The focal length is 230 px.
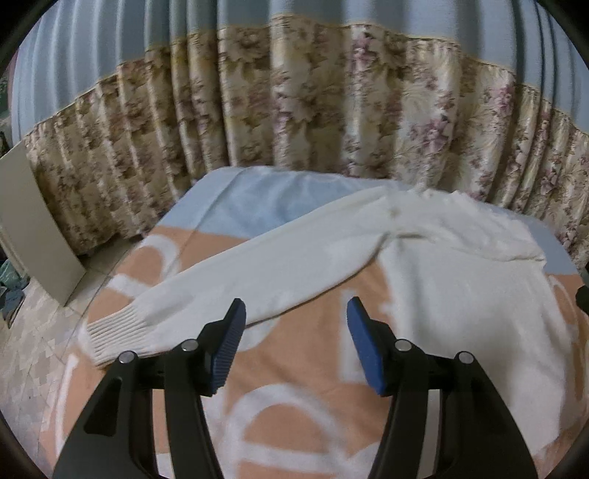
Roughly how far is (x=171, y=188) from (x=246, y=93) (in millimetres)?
432

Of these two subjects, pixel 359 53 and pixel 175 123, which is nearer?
pixel 359 53

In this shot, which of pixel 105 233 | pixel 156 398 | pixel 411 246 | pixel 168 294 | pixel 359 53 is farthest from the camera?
pixel 105 233

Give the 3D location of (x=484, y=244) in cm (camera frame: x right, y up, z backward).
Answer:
(33.9, -0.4, -30.1)

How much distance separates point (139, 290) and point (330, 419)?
26.4 cm

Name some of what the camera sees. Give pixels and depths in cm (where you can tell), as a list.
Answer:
- pale board (33, 228)
- ribbed cuff (113, 333): 18.4 cm
- white knit sweater (441, 265): 27.1 cm
- tiled floor (33, 353)

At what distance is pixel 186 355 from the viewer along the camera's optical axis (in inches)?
2.57

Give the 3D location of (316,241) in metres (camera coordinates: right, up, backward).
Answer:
(0.030, 0.000, -0.313)

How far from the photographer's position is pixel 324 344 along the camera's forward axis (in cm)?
20.4

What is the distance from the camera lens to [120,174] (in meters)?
0.79

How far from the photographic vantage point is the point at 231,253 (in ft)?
0.97

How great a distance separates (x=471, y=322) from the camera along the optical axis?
7.84 inches

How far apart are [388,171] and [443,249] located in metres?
0.48

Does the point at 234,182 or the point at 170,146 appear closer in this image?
the point at 234,182

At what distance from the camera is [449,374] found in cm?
5.6

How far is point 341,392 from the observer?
0.17 m

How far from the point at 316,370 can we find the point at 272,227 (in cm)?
21.5

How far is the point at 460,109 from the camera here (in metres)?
0.47
